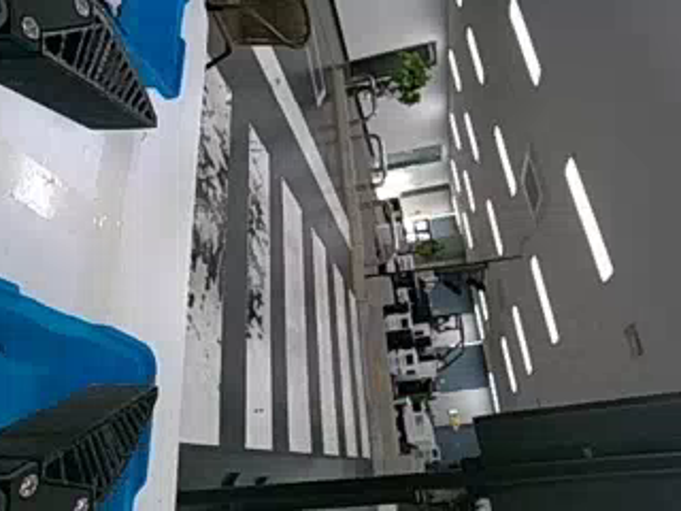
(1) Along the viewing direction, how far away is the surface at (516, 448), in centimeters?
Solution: Looks like 144.7 cm.
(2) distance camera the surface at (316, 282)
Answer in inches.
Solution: Depth: 182.2 in.
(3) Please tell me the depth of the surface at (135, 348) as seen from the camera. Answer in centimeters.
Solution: I'd say 40.3 cm.
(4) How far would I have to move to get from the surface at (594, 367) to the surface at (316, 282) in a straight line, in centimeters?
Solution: approx 311.1 cm
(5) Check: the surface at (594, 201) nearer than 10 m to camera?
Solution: Yep.
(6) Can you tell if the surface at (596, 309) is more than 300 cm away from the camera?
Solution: Yep.
